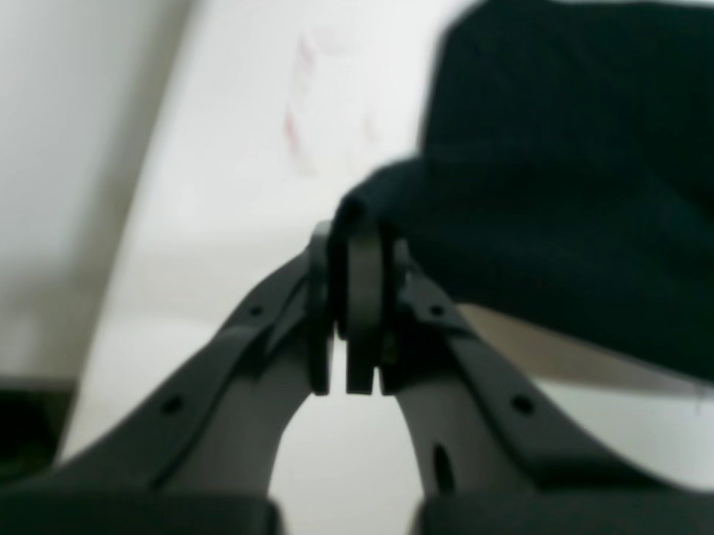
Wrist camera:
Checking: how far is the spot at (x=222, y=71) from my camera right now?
41.3 centimetres
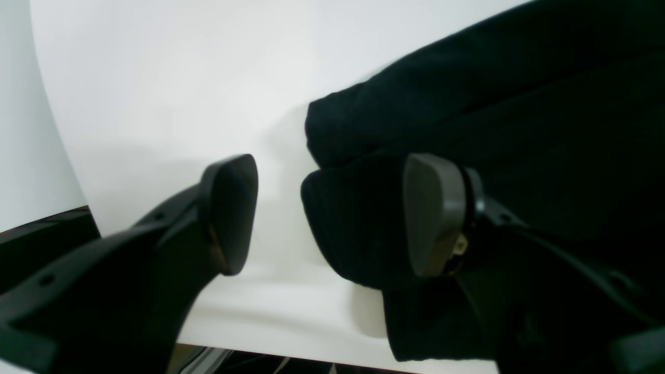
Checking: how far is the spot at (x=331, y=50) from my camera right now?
14.8 centimetres
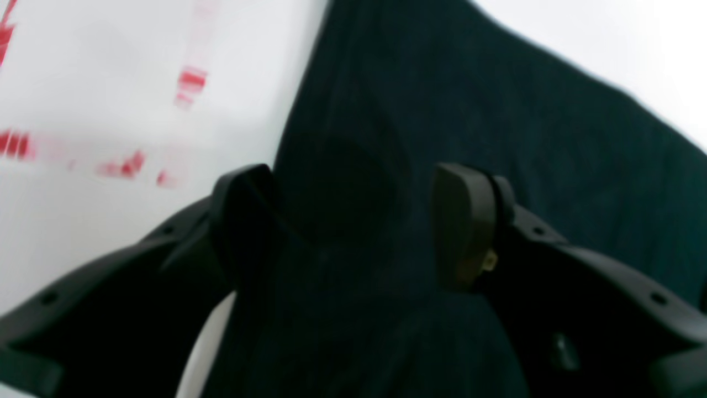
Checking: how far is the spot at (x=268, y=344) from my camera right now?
11.8 centimetres
